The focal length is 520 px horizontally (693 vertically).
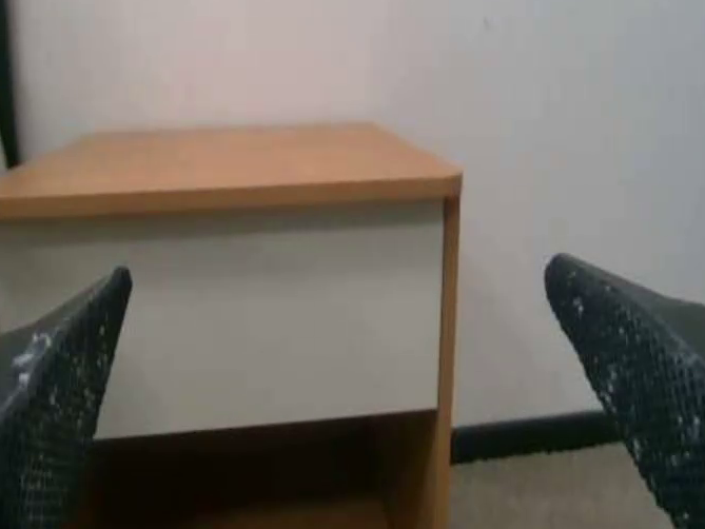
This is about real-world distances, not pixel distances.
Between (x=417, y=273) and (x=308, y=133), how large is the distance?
255mm

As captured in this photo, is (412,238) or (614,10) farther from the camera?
(614,10)

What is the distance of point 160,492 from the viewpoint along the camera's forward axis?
0.70 meters

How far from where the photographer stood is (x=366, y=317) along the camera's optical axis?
448mm

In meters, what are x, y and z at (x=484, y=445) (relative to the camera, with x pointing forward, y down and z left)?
(0.904, 0.227, -0.218)

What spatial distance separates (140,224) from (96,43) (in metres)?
0.36

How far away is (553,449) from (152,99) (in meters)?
0.79

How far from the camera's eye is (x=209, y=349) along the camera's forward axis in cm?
42.4

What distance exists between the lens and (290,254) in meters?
0.42

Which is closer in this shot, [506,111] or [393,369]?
[393,369]

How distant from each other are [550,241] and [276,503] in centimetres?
51.9

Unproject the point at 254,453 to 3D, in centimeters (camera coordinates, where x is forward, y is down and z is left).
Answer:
(77.7, 21.5, 15.0)

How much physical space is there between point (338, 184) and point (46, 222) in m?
0.23

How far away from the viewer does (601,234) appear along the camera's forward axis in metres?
0.87

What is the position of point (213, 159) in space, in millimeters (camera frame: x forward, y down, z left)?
(478, -75, 133)

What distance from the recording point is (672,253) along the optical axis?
0.91 metres

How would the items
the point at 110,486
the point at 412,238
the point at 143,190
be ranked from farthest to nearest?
the point at 110,486
the point at 412,238
the point at 143,190

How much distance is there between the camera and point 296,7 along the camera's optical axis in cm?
68.5

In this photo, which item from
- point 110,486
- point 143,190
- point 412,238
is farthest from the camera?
point 110,486

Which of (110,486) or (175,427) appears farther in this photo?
(110,486)

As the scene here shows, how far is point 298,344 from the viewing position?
0.44 meters

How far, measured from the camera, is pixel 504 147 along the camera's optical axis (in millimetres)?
797

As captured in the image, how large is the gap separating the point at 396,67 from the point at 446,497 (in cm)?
43.9
